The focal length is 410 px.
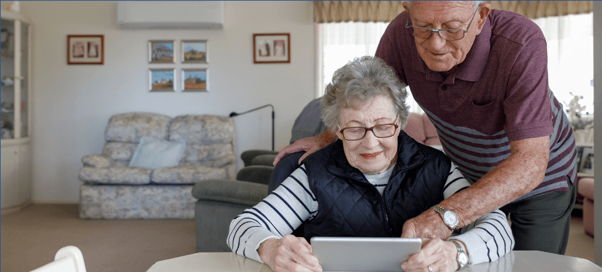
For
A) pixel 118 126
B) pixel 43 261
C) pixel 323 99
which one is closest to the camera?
pixel 323 99

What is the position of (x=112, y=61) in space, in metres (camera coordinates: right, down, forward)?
(-2.25, -0.89, 4.94)

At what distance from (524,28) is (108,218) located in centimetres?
385

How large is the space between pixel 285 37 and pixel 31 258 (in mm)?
3340

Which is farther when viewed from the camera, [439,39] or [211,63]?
[211,63]

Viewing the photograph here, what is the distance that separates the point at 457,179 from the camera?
1.17 m

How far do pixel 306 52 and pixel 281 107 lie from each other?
716 millimetres

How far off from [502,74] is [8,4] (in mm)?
5350

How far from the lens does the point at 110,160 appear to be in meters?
4.27

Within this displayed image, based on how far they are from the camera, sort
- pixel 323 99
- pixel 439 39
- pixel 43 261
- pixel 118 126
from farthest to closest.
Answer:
pixel 118 126 → pixel 43 261 → pixel 323 99 → pixel 439 39

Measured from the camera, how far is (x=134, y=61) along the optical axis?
16.2 ft

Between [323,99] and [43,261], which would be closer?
[323,99]

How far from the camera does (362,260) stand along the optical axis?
81 cm

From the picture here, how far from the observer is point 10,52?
4414 millimetres

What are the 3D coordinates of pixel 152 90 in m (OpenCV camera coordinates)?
(-1.77, -0.54, 4.95)

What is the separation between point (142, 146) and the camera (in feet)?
14.5

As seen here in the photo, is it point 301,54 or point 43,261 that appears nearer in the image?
point 43,261

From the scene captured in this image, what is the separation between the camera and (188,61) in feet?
16.1

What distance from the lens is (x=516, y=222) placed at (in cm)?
132

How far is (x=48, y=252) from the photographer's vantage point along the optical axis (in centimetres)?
293

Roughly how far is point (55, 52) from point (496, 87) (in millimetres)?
5218

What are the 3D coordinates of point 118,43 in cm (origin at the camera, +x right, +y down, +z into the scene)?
(-217, -110, 493)

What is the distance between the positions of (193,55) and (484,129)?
166 inches
